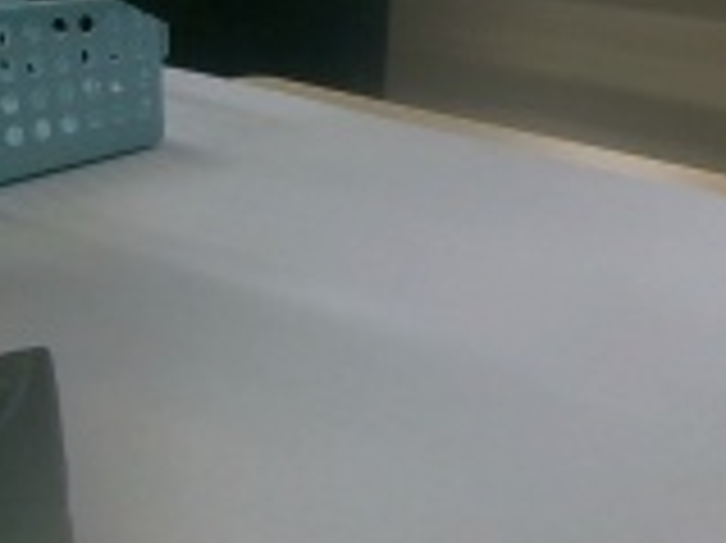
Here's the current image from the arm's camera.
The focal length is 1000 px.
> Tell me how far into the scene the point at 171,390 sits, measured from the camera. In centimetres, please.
About 31.4 cm from the camera.
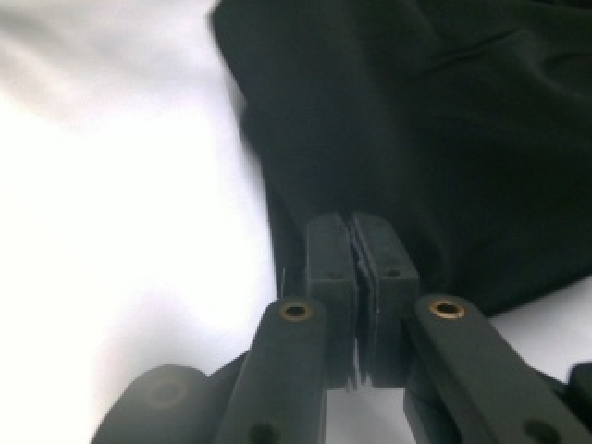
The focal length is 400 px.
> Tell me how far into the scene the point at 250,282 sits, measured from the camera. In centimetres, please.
About 13.2 cm from the camera.
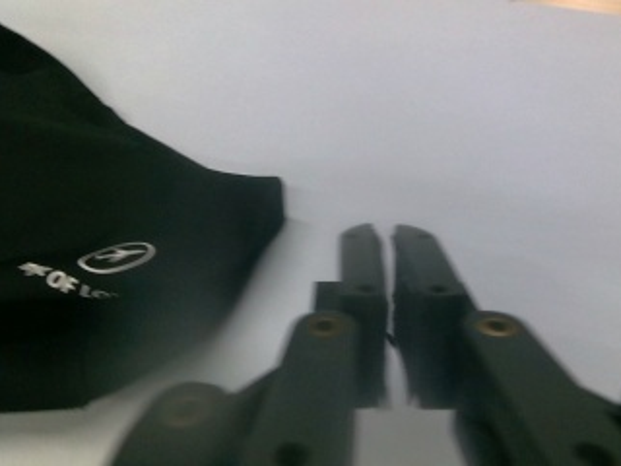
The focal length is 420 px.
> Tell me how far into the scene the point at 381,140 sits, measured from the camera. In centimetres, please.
About 20.0 cm from the camera.
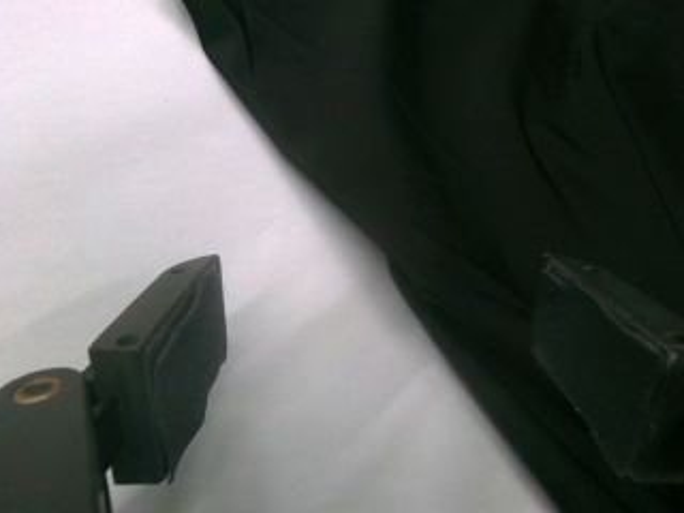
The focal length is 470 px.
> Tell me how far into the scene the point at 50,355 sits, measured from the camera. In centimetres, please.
About 10.5 cm from the camera.
